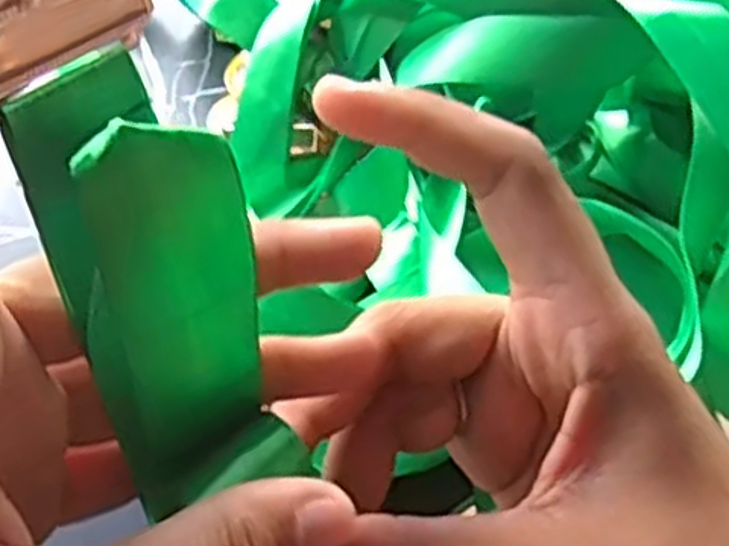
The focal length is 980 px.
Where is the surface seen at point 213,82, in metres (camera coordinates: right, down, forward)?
(-0.068, -0.086, 0.432)

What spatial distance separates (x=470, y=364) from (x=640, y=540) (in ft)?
0.17

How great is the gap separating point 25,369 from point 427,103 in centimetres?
10.1

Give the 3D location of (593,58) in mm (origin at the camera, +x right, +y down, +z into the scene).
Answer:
(79, -75, 344)

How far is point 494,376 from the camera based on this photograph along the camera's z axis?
0.23 meters

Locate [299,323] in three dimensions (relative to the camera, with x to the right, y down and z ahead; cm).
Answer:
(-2.1, 1.6, 30.8)

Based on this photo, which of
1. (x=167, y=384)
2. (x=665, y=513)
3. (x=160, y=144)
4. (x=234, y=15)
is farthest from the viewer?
(x=234, y=15)

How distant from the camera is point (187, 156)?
14.9 centimetres

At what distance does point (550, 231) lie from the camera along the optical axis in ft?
0.70

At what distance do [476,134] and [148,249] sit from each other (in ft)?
0.28

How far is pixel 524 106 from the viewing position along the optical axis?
36.5cm

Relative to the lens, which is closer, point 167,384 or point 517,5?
point 167,384

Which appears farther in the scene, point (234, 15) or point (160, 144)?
point (234, 15)

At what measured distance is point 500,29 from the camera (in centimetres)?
34.6

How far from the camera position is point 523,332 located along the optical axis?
0.22 meters

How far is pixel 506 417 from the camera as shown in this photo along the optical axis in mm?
234

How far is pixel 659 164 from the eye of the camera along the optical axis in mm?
367

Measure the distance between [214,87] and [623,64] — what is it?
179 mm

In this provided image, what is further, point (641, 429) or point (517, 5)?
point (517, 5)

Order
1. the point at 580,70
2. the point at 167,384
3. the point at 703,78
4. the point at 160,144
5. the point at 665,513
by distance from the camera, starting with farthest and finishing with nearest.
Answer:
the point at 580,70, the point at 703,78, the point at 665,513, the point at 167,384, the point at 160,144

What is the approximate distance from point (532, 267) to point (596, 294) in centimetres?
1.4

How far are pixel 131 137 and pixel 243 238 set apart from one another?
25 mm

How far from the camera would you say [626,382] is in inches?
8.29
